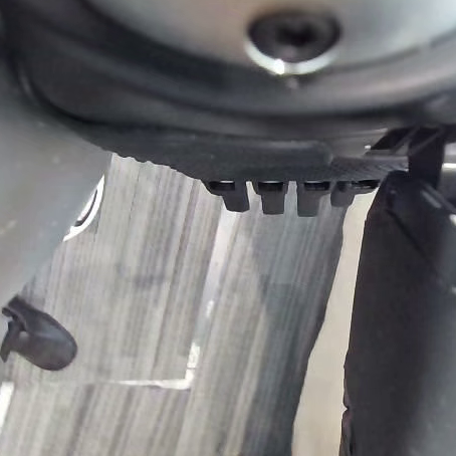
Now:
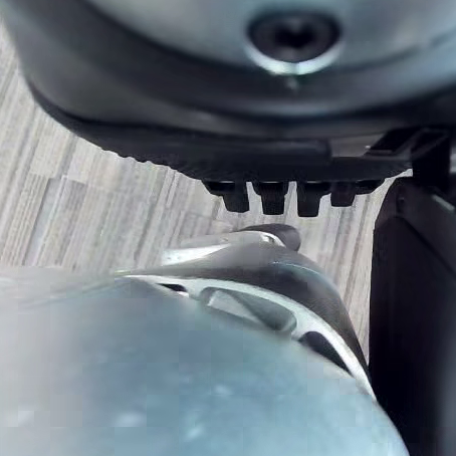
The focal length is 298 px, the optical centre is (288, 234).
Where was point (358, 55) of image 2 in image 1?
moved
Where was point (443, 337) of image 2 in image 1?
on the gripper
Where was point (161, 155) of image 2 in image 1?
on the gripper
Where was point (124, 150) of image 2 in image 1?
on the gripper
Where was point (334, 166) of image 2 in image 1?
on the gripper
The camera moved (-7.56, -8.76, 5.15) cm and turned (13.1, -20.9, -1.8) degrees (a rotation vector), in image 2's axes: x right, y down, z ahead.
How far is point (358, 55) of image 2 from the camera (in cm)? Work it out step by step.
Same point in image 1: it moved, so can't triangulate
Depth by eye ≈ 4.1 cm
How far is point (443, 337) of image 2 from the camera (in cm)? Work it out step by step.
Same point in image 1: it moves with the camera, so can't triangulate
Depth by eye ≈ 4.7 cm
